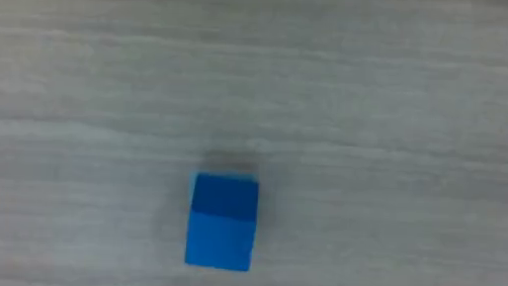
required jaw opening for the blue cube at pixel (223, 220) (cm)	2.5
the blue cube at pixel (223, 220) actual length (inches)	1.4
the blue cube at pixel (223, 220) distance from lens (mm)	223
